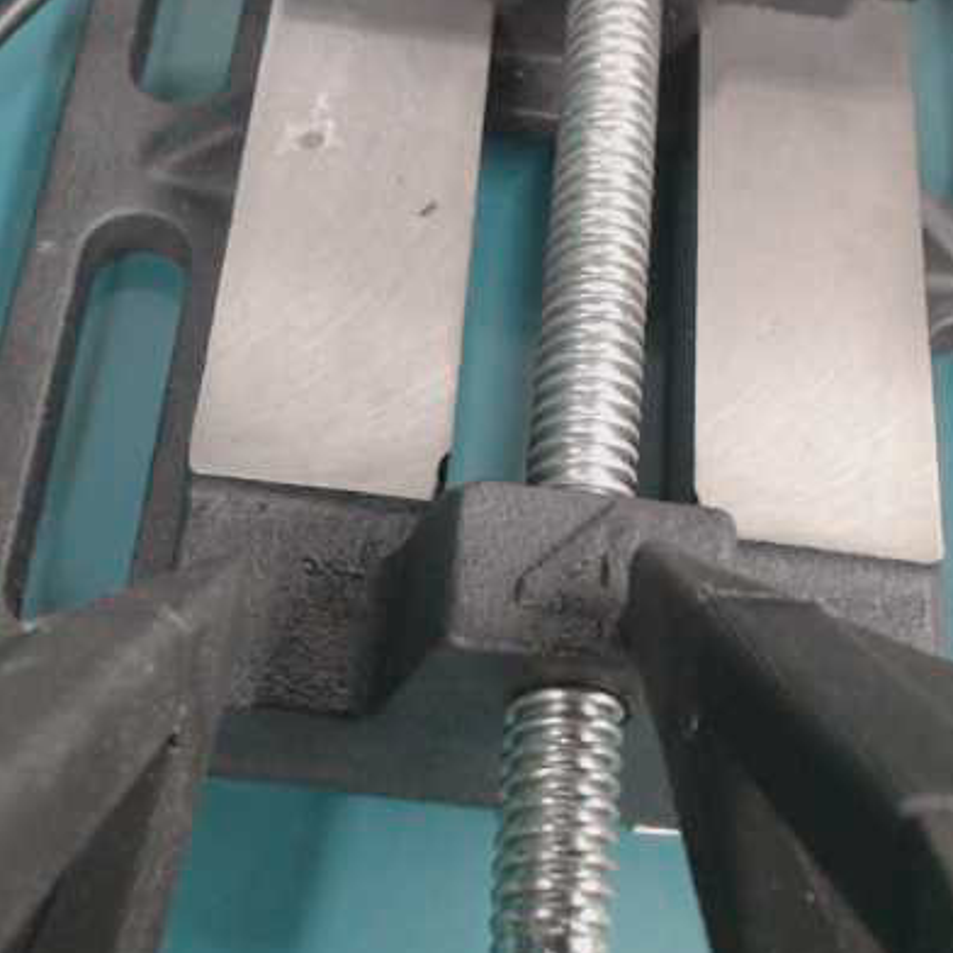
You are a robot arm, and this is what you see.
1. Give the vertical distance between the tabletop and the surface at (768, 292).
0.032m.
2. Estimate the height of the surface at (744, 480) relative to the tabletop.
0.033m.
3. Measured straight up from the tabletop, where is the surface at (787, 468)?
0.033m.
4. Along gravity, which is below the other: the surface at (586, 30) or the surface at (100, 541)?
The surface at (100, 541).
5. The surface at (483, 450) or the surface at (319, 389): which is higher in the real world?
The surface at (319, 389).
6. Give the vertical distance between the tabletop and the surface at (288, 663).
0.032m.
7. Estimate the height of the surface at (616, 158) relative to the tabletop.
0.047m.
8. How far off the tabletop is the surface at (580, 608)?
0.059m.
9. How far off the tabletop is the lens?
0.213m.
